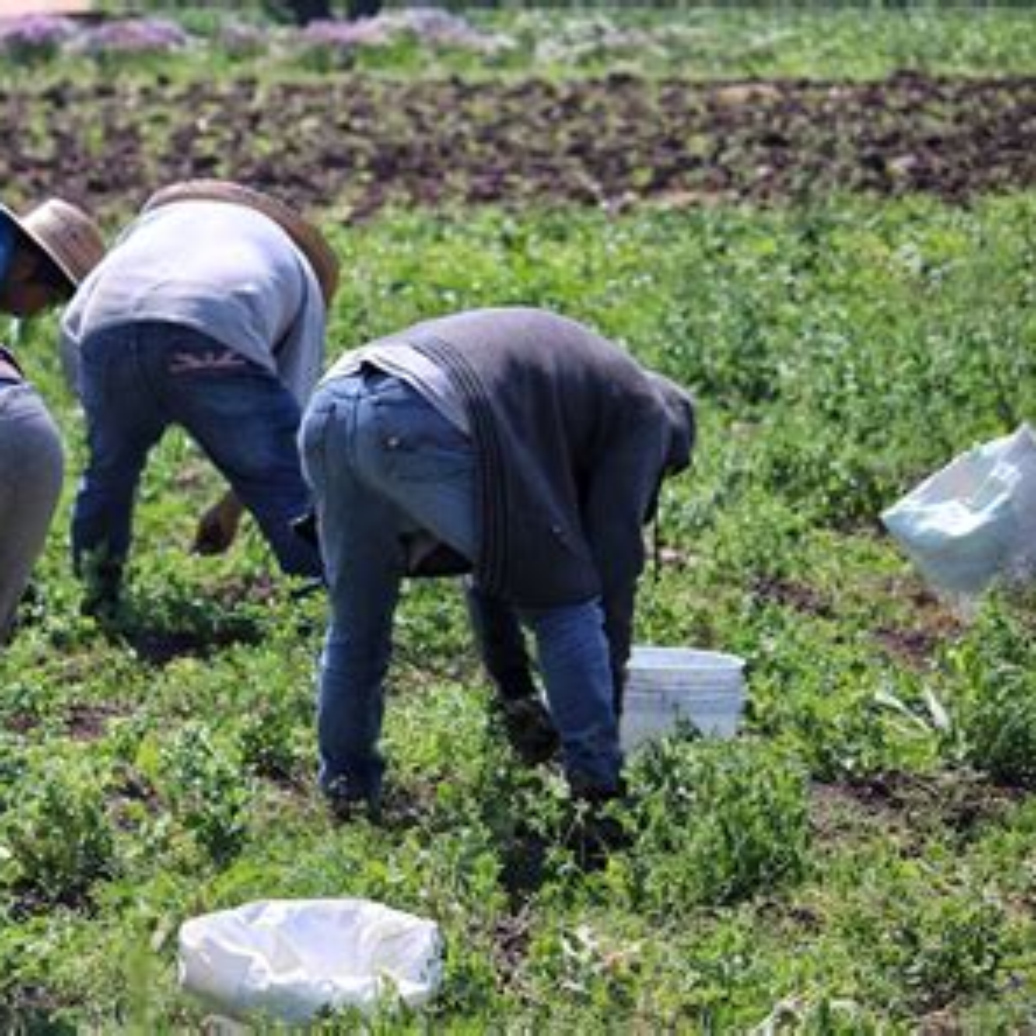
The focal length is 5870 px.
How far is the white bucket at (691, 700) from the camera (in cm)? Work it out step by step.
Edges: (622, 700), (746, 700)
Physical span ≈ 30.8 cm
Span in the image = 746 - 622 = 124 px
Distance = focal length * physical span / span in the image = 5870 * 30.8 / 124 = 1458.0 cm
